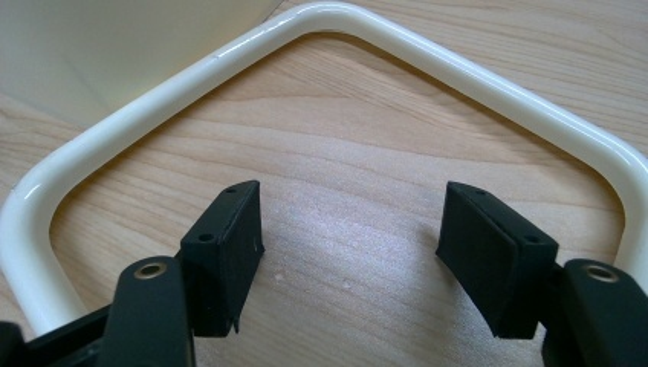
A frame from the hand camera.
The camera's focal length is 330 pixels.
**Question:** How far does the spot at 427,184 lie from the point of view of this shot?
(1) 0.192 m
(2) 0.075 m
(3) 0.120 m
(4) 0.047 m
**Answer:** 3

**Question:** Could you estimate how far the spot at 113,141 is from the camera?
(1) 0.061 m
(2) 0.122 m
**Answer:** 2

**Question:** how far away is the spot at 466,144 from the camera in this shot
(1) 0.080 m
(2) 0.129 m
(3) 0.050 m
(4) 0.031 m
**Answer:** 2

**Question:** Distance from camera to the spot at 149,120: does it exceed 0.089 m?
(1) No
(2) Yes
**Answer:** 2

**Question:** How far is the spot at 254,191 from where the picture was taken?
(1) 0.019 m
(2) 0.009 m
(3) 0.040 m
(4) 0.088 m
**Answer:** 4

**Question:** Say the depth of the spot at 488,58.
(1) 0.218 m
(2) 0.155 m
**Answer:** 2

